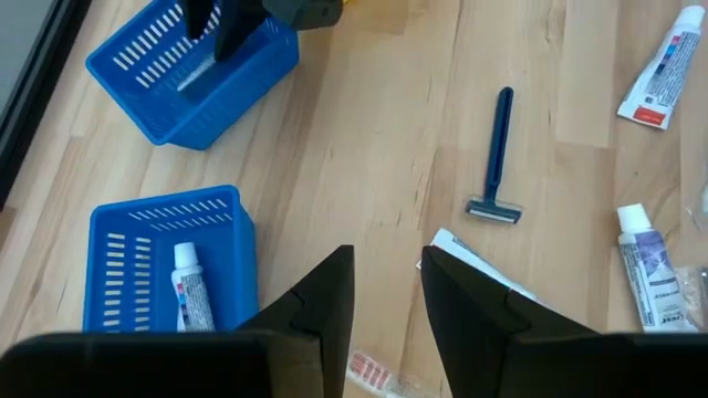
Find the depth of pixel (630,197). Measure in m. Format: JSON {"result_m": 0.272}
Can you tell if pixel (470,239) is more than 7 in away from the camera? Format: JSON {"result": true}
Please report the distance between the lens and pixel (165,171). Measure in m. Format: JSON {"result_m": 0.322}
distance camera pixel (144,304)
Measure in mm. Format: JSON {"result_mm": 282}
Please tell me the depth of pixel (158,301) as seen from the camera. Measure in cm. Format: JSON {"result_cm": 29.1}
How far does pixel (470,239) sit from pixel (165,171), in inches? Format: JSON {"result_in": 10.7}
